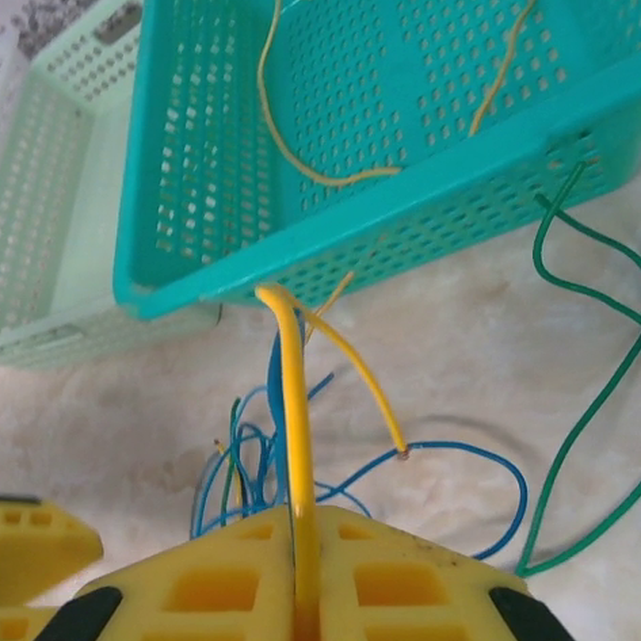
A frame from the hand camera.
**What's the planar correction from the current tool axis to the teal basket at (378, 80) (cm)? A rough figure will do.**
right by 5, then up by 7

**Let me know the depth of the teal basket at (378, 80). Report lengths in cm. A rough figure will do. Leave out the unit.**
34

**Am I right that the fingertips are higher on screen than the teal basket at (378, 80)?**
no

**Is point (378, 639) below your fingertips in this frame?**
yes

